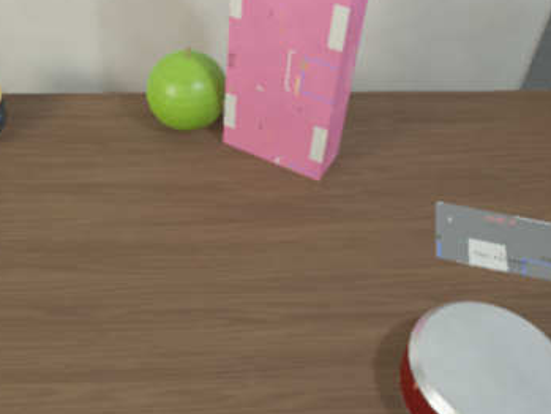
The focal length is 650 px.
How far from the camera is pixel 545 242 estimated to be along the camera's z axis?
485 mm

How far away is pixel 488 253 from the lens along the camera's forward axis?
1.551ft

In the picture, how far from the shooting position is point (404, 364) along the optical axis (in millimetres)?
383

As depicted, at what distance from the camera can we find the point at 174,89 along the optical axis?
0.49 meters

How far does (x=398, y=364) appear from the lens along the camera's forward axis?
40.7 centimetres

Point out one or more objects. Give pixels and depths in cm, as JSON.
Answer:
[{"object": "box", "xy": [296, 18], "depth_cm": 42.1}]

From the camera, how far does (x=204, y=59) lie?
504 millimetres

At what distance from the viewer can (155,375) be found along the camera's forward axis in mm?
384
